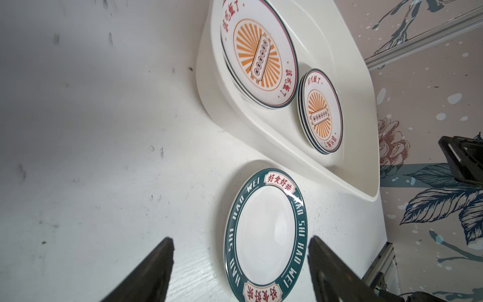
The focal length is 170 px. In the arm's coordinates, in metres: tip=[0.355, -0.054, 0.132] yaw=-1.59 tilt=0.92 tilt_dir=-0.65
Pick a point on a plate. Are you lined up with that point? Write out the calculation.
Plate: pixel (265, 232)
Spot straight below the gripper: (170, 219)
Offset right in the image ≈ 0.143 m
Offset up in the image ≈ -0.030 m
Image right, in the arm's axes = (cos(yaw), sin(yaw)) = (cos(-1.59), sin(-1.59)) = (-0.019, -1.000)
Image up, in the arm's axes = (-sin(yaw), cos(yaw)) = (1.000, -0.019)
Move = offset right × image right + offset up × image up = 0.143 × (-0.019, -1.000) + (-0.030) × (1.000, -0.019) = (-0.033, -0.142) m
Goal = tip + move = (0.355, -0.054) + (-0.033, -0.142) = (0.322, -0.196) m
Length of the move = √((-0.033)² + (-0.142)²) = 0.146 m
Lined up (within 0.02 m)? 0.146 ≥ 0.02, so no
